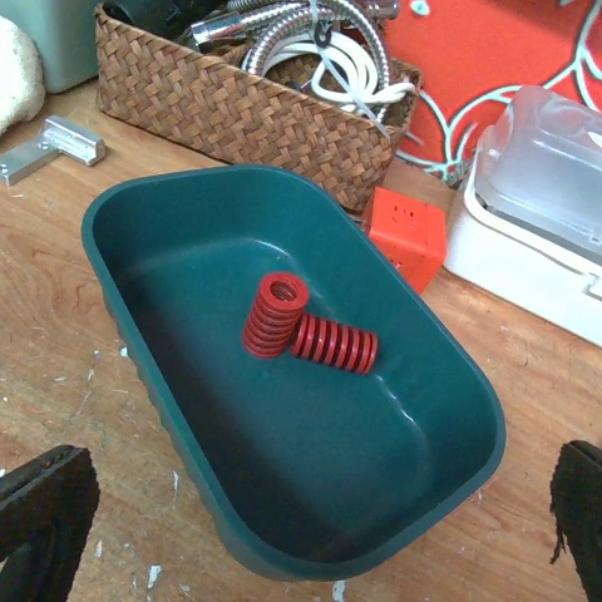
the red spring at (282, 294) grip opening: 3 centimetres
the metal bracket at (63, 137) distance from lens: 37 centimetres
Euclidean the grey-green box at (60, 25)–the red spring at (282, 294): 29 centimetres
